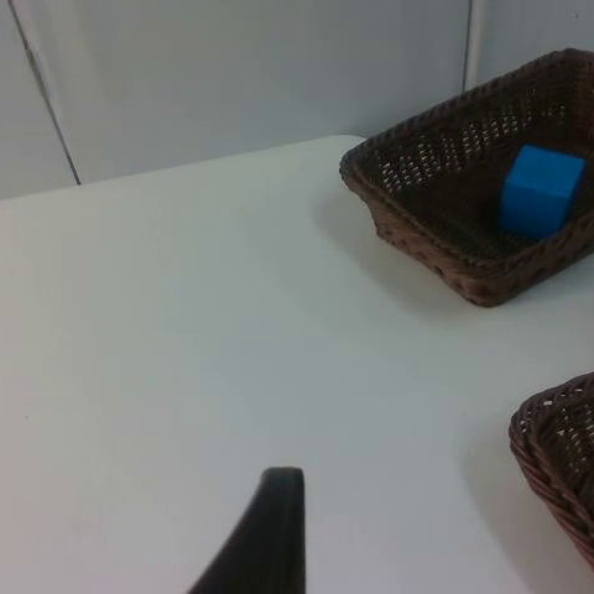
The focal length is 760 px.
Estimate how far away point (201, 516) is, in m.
0.492
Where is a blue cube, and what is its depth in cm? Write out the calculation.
Location: (541, 192)
Endpoints: (524, 236), (552, 151)
Size in the image = sqrt((552 - 524)**2 + (236 - 151)**2) = 89 px
True size ~ 7.0 cm
Distance = focal length * true size / size in the image = 760 * 7.0 / 89 = 59.8 cm
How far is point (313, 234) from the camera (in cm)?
67.6
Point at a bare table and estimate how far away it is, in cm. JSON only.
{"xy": [151, 347], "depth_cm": 59.8}
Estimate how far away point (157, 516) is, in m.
0.495
